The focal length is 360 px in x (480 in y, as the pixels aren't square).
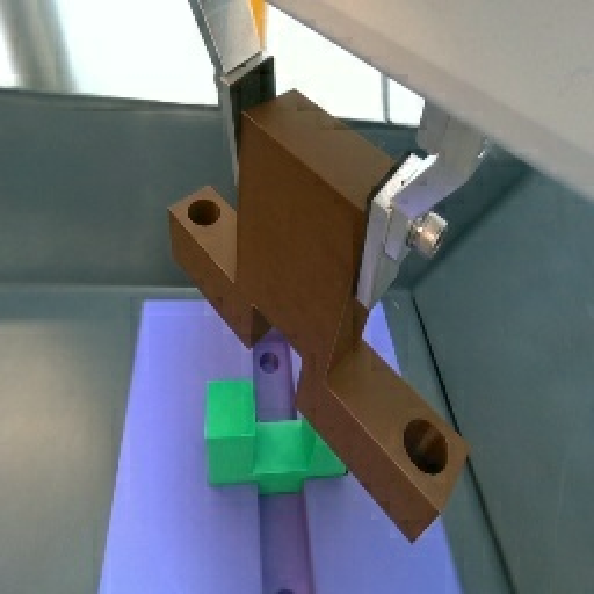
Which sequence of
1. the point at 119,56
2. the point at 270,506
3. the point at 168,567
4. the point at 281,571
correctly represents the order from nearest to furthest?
the point at 168,567
the point at 281,571
the point at 270,506
the point at 119,56

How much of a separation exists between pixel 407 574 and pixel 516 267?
26.0 centimetres

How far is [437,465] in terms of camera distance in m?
0.159

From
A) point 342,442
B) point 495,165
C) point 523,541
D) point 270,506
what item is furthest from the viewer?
point 495,165

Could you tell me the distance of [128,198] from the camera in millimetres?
367

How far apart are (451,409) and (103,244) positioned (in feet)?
1.278

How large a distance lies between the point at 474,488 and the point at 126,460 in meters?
0.302

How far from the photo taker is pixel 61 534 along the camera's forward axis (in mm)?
272

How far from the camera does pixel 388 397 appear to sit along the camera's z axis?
0.536 feet

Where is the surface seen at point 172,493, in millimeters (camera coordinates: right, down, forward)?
(-80, 101, 246)

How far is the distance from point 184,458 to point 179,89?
0.254m

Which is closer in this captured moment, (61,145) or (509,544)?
(509,544)

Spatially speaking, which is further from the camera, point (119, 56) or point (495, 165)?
point (495, 165)

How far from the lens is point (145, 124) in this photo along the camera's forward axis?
0.339 metres

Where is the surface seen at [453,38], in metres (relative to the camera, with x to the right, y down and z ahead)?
(0.030, -0.036, 0.066)

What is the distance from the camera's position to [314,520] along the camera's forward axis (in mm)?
250

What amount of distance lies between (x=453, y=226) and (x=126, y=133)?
0.362 meters

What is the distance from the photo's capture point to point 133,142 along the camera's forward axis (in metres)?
0.345

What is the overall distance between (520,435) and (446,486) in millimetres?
230

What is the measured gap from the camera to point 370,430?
15.3cm

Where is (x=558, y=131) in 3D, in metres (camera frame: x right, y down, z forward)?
(0.046, -0.021, 0.061)

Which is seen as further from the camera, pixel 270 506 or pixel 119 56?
pixel 119 56

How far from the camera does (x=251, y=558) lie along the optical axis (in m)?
0.233
